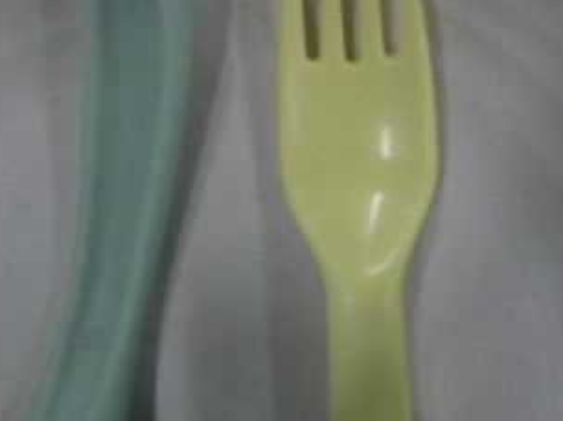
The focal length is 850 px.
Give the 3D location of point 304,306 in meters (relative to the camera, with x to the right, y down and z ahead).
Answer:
(0.004, 0.016, 0.147)

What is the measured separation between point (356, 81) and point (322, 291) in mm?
37

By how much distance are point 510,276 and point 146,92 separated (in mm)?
69

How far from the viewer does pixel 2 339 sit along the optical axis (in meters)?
0.147

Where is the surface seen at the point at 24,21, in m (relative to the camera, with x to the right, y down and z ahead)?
(-0.040, -0.029, 0.133)

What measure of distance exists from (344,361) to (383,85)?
0.154 ft

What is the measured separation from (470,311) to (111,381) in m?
0.063

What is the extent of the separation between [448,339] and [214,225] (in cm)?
4.5

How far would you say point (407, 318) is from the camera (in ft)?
0.484

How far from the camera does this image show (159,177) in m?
0.140

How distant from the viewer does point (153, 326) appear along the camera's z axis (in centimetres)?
14.7

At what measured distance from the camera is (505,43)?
0.444 feet

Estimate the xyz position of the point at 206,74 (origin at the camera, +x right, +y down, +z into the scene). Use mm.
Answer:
(-12, -22, 139)

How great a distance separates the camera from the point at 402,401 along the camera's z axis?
0.476ft

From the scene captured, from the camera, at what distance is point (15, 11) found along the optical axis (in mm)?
132

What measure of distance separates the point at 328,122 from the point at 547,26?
0.037 metres

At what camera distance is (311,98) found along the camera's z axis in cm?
13.3

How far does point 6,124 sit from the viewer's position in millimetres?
139
